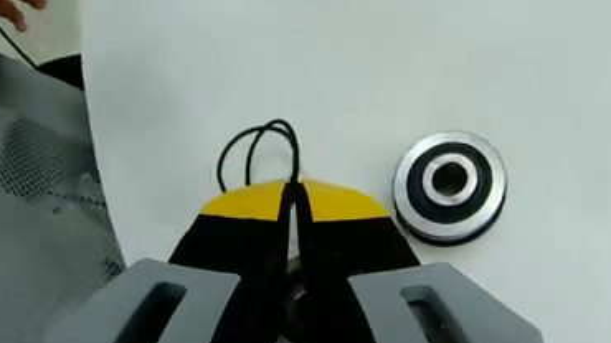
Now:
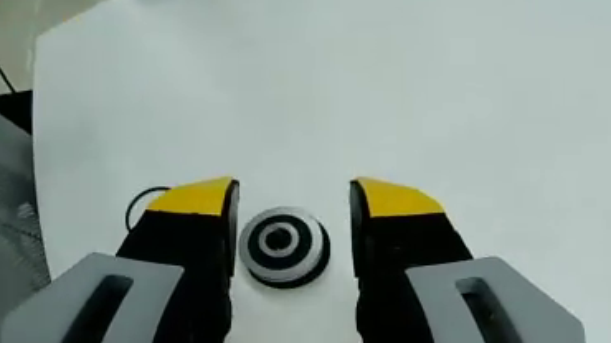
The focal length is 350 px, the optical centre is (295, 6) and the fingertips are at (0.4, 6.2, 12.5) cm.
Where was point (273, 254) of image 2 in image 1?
[442, 201]
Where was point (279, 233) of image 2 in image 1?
[450, 169]
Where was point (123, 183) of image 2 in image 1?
[199, 134]
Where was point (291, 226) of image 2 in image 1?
[465, 159]
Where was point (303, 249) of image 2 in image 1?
[483, 193]
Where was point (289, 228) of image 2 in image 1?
[463, 161]
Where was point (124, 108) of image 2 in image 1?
[185, 43]
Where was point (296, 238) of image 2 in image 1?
[473, 176]
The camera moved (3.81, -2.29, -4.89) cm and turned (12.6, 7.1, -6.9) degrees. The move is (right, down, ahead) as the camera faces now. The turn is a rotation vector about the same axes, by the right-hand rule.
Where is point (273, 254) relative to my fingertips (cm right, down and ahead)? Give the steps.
Match in image 1: (442, 201)
Lens distortion: too large to triangulate
Depth ≈ 13.2 cm
Right of the camera ≈ -1.0 cm
Down from the camera ≈ 11.5 cm
From the fingertips = (right, down, depth) - fingertips = (-1.0, 11.5, 13.2) - (0.4, 6.2, 12.5) = (-1.4, 5.3, 0.7) cm
Between the fingers? no
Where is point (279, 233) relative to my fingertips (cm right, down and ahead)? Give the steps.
Match in image 1: (450, 169)
Lens distortion: too large to triangulate
Depth ≈ 14.3 cm
Right of the camera ≈ -0.7 cm
Down from the camera ≈ 10.9 cm
From the fingertips = (right, down, depth) - fingertips = (-0.7, 10.9, 14.3) - (0.4, 6.2, 12.5) = (-1.1, 4.7, 1.8) cm
Between the fingers? no
